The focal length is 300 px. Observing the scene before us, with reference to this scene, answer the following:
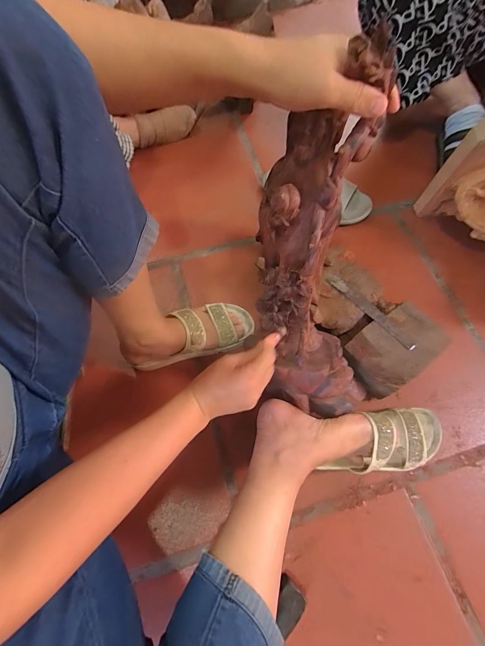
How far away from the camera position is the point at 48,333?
0.305 m

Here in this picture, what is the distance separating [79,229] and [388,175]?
0.839 m

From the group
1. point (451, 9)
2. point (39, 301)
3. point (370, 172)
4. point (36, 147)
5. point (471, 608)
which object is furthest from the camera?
point (370, 172)

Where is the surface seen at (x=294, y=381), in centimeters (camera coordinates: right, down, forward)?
(7.5, 8.6, 44.4)

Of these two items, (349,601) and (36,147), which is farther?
(349,601)

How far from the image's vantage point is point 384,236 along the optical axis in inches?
25.69

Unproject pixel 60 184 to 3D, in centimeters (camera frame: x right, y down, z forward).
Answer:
(-12.5, -9.5, 20.8)

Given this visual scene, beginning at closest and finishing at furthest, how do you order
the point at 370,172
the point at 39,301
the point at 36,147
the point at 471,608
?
the point at 36,147, the point at 39,301, the point at 471,608, the point at 370,172

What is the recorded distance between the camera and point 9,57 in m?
0.164

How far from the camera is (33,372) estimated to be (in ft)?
1.054

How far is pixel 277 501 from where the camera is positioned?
361 millimetres

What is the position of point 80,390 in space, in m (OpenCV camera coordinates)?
(-0.277, 0.115, 0.517)

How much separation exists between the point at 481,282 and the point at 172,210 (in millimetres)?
678

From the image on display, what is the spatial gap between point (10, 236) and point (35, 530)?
22.3 centimetres

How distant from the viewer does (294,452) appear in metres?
0.390

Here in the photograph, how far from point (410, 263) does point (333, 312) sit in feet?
0.843

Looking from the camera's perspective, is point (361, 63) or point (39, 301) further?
point (39, 301)

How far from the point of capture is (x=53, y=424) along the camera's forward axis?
356 millimetres

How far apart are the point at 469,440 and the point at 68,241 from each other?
62.6 cm

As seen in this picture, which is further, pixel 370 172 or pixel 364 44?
pixel 370 172

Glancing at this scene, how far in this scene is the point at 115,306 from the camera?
0.380 metres

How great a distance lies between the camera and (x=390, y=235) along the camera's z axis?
25.78 inches

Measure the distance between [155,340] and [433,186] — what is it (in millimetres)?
623
